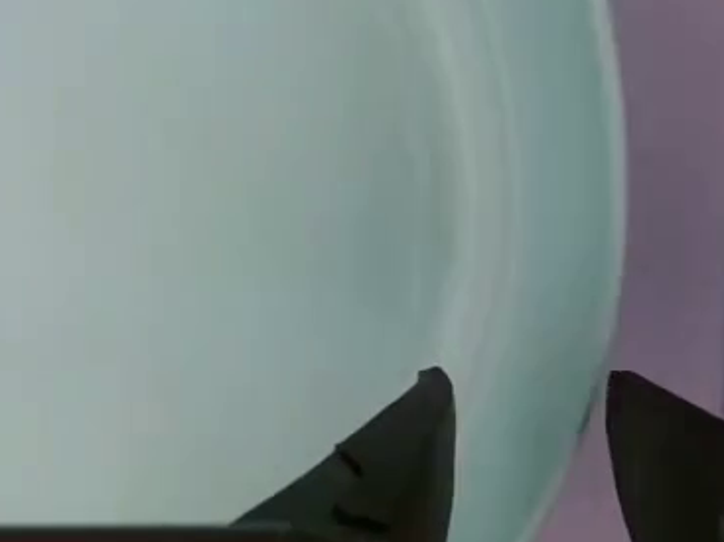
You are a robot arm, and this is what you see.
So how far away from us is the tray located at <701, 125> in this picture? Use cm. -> 11.4 cm
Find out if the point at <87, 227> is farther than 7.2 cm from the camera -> yes
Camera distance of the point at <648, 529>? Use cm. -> 7.8 cm
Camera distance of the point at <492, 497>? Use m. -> 0.128 m
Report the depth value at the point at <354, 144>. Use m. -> 0.127 m
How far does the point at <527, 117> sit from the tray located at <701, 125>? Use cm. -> 3.4 cm
